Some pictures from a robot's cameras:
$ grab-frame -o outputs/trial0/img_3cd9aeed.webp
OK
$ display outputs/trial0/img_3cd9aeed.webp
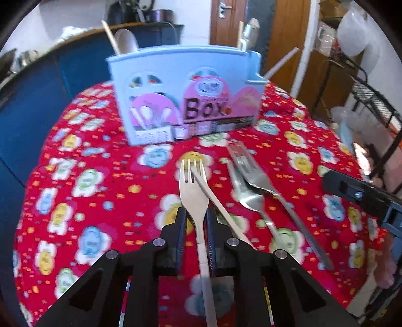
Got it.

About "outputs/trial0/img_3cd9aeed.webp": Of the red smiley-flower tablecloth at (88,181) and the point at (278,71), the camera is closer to the red smiley-flower tablecloth at (88,181).
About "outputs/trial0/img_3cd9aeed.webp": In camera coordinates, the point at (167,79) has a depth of 12.9 cm.
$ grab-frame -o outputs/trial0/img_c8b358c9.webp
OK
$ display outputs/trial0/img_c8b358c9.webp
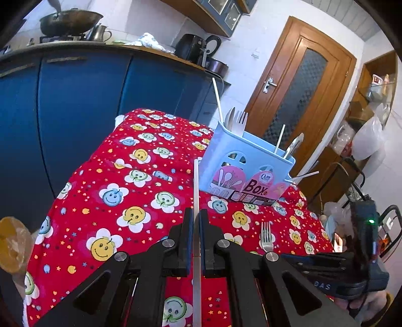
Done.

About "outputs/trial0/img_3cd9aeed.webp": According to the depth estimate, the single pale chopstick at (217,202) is 12.4 cm from the camera.
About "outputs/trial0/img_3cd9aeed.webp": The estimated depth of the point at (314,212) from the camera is 12.5 cm.
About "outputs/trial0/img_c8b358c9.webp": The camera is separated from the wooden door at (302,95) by 113.5 cm.
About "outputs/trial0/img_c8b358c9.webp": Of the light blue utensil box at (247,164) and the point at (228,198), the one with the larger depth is the point at (228,198).
